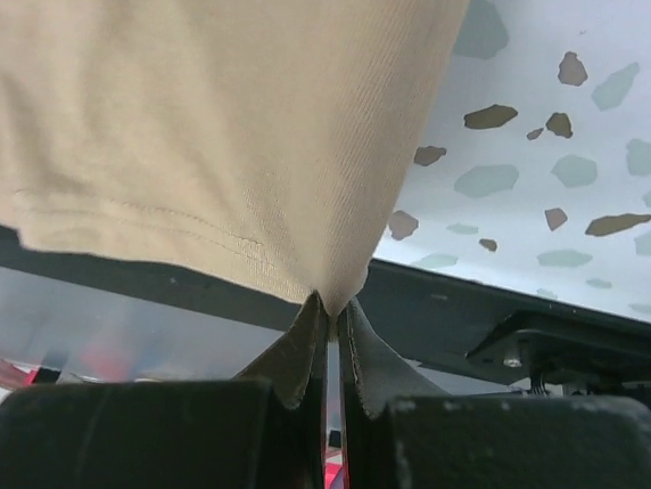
The vector from the surface at (x=178, y=131) to the surface at (x=500, y=301) has a length of 16.3 cm.
The surface at (x=360, y=481) lies at roughly 6.2 cm from the camera.
In terms of distance to the camera, between the surface at (x=178, y=131) and the surface at (x=321, y=104) the larger belongs to the surface at (x=178, y=131).
Measured point to point, the surface at (x=22, y=415) and the surface at (x=321, y=104) are 9.1 cm apart.
Seen from the camera, the surface at (x=249, y=211) lies at a depth of 14.8 cm.
